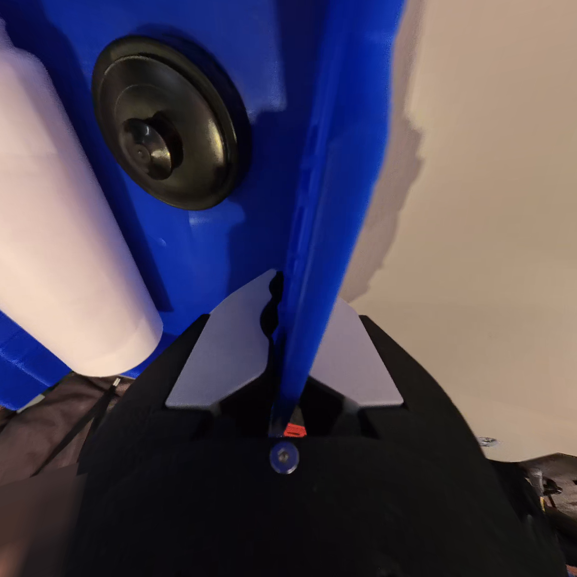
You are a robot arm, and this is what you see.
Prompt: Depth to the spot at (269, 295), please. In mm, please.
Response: 109 millimetres

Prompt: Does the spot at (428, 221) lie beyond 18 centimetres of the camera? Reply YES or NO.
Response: NO

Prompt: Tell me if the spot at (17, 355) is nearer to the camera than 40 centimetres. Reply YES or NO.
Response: YES

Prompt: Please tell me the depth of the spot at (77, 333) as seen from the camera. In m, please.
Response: 0.139 metres

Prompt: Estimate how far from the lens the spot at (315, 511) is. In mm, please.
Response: 43 millimetres

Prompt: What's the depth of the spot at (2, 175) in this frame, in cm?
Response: 9.0 centimetres

